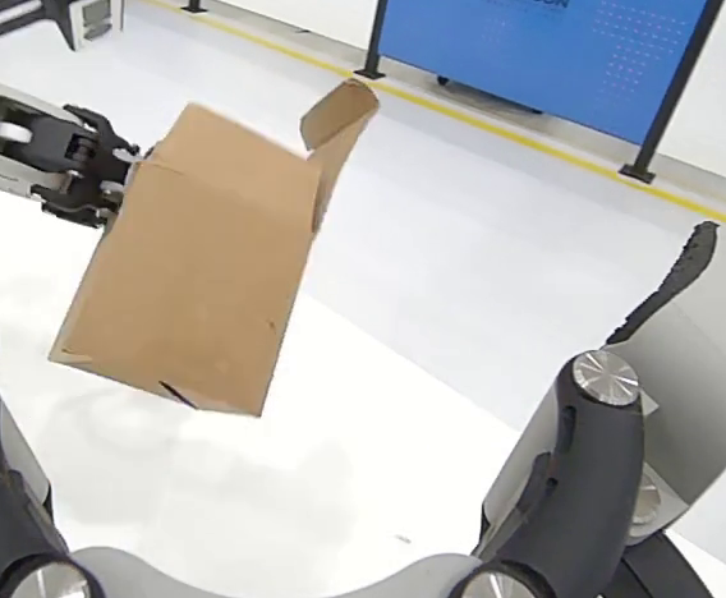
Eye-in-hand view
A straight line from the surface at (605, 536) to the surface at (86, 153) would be 0.26 m long.
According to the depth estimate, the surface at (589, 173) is 2.51 m from the camera.
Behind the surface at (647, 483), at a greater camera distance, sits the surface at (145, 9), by 3.09 m.
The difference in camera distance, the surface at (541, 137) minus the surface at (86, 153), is 2.46 m.
